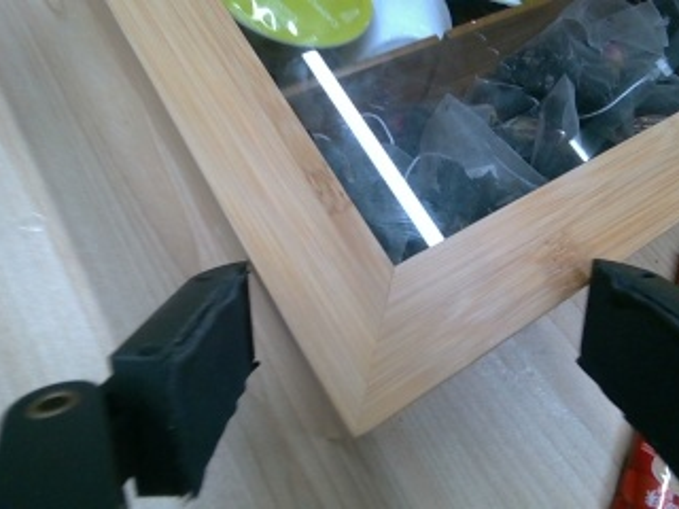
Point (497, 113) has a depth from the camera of 151 millimeters.
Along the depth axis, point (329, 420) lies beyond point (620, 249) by 67 millimeters.
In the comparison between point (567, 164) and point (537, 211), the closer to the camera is point (537, 211).
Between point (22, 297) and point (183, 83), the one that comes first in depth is point (183, 83).
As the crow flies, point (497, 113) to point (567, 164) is 29 millimeters.
